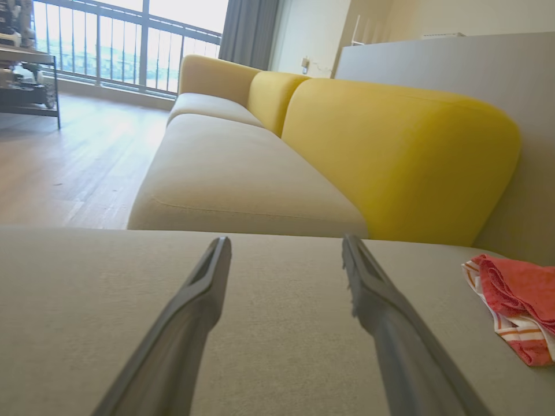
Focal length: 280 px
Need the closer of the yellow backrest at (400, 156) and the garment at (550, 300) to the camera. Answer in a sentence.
The nearer to the camera, of the yellow backrest at (400, 156) and the garment at (550, 300), is the garment.
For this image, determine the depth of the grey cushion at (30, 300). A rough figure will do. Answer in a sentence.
From where the picture was taken, the grey cushion at (30, 300) is about 250 mm away.
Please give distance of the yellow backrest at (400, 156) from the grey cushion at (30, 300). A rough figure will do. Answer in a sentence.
The vector from the yellow backrest at (400, 156) to the grey cushion at (30, 300) has a length of 747 mm.
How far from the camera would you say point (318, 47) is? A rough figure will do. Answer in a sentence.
The distance between the lens and point (318, 47) is 2076 mm.
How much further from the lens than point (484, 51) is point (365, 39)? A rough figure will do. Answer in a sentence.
Taking point (484, 51) as the reference, point (365, 39) is farther away by 901 mm.
